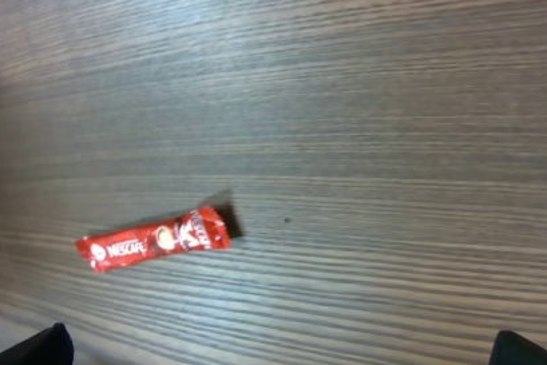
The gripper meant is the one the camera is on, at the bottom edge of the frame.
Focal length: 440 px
Q1. Measure the gap from the fingertips to the red stick packet. (Unit: centimetres) Answer in JSON.
A1. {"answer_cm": 20.7}

